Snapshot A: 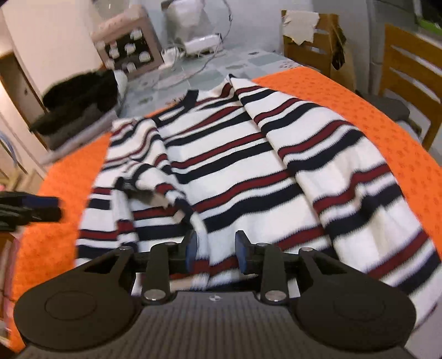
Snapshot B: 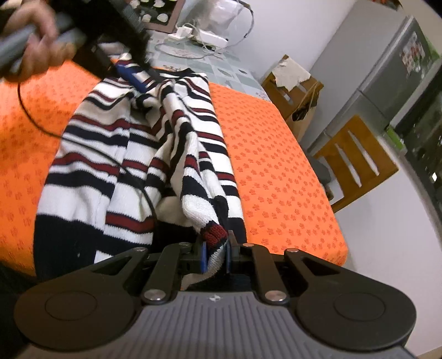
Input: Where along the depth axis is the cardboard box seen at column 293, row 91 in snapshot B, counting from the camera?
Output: Around 1118 mm.
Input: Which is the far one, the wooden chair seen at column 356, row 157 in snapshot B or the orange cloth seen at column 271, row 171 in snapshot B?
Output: The wooden chair.
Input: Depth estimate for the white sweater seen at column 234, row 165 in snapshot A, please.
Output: Around 260 mm.
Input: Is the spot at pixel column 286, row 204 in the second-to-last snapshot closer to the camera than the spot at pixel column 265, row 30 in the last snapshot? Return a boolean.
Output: True
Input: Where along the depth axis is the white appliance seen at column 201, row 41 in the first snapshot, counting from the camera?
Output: Around 679 mm.
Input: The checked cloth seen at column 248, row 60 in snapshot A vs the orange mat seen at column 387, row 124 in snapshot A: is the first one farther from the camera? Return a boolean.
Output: True
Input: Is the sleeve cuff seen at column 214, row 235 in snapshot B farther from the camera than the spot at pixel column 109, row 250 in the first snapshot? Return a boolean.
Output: False
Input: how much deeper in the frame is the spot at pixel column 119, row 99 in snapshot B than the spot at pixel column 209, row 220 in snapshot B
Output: Around 165 mm.
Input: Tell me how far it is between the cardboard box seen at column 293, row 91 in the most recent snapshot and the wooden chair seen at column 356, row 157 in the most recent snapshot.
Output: Around 556 mm.
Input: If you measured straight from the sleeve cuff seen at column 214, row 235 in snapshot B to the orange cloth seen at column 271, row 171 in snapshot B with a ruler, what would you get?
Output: Around 295 mm.
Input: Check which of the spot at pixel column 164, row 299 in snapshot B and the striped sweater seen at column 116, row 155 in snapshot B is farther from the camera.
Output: The striped sweater seen at column 116, row 155 in snapshot B.
